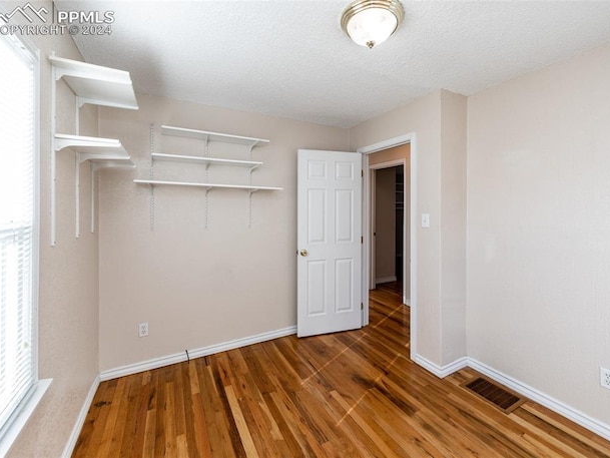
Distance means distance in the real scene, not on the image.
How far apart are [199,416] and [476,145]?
2977mm

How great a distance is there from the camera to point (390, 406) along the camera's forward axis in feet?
6.48

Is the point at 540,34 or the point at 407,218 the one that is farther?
the point at 407,218

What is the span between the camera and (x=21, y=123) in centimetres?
109

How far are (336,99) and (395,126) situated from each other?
65 centimetres

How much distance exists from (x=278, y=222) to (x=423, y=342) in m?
1.82

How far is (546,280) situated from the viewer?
2.00 meters

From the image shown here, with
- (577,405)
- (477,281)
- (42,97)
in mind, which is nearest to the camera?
(42,97)

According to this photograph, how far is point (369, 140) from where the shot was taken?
124 inches

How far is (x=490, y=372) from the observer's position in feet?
7.66

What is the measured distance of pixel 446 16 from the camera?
150cm

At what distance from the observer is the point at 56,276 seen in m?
1.41

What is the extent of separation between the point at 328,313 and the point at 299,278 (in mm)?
536

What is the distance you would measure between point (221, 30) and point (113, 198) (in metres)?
1.58

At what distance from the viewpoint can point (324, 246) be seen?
316cm

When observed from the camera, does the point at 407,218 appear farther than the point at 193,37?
Yes

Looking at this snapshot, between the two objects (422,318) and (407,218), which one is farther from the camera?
(407,218)

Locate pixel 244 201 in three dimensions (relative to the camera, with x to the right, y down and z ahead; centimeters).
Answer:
(-61, -28, 291)

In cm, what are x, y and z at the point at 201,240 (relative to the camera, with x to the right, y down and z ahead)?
(-98, 11, 272)

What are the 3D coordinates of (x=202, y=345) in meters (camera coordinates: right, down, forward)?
(-0.97, 1.11, 2.73)

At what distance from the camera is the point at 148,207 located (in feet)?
8.17

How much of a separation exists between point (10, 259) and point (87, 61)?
5.45 feet

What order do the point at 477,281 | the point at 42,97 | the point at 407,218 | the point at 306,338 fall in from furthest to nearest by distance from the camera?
the point at 407,218, the point at 306,338, the point at 477,281, the point at 42,97
